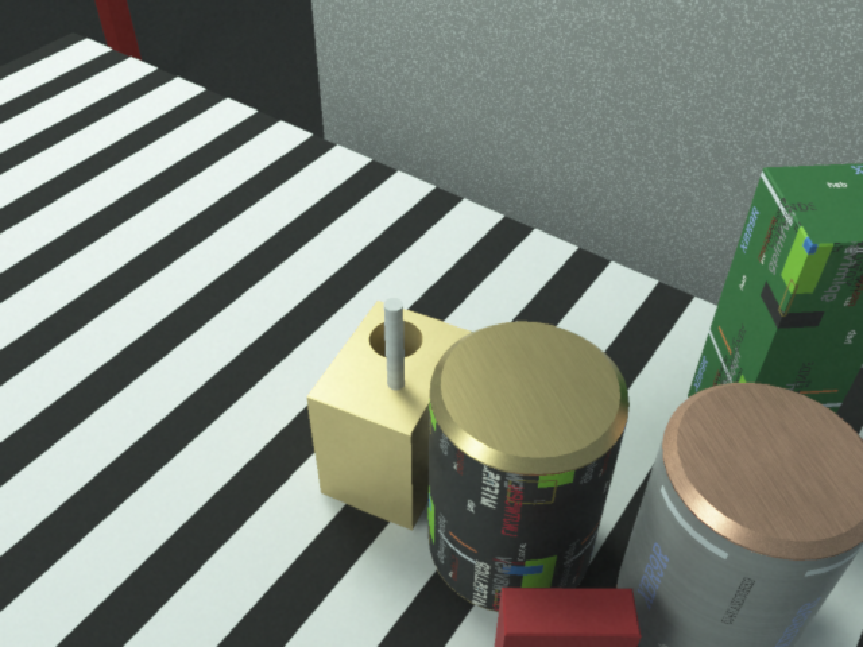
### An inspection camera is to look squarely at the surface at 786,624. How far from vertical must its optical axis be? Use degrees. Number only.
90

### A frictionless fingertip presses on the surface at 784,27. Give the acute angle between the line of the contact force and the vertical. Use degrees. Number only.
90

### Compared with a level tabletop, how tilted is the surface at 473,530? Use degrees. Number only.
90

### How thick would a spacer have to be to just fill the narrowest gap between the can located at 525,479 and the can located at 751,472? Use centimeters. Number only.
1.3

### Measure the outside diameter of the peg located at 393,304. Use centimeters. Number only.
0.8

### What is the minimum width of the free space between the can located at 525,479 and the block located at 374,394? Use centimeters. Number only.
0.6

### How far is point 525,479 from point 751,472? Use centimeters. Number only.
7.6

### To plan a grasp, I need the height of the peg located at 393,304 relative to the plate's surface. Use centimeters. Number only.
4.7

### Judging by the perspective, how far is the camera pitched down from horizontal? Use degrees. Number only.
45

